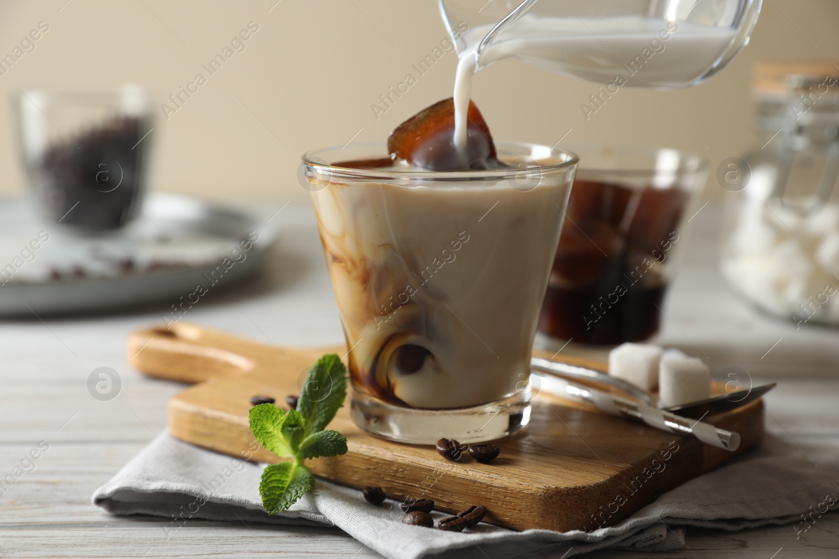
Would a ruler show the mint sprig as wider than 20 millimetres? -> Yes
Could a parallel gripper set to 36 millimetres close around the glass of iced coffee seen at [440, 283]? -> No
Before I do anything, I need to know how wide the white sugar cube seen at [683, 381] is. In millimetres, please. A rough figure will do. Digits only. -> 15
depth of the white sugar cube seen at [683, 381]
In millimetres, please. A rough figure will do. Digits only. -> 400
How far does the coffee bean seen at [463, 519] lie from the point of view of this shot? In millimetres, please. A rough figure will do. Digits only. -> 344
